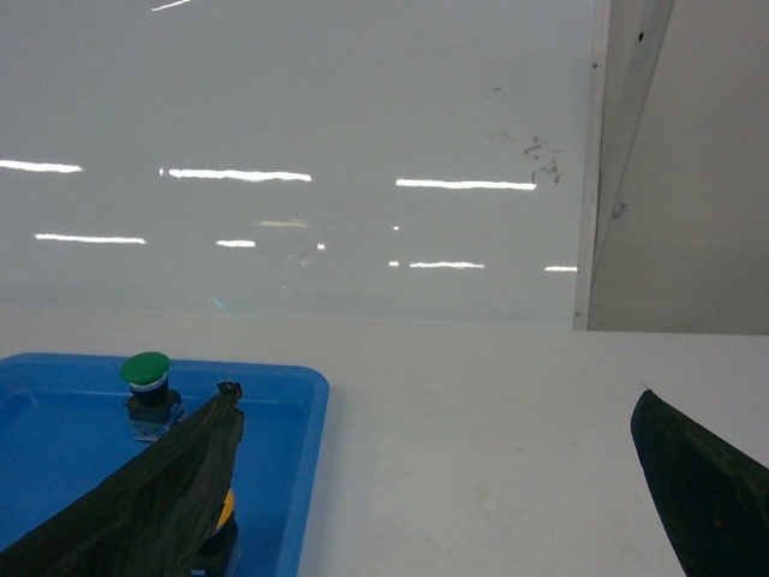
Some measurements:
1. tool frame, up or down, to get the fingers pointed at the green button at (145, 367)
down
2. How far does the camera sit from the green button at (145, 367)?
15.5 in
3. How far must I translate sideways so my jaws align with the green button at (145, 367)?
left 8.5 in
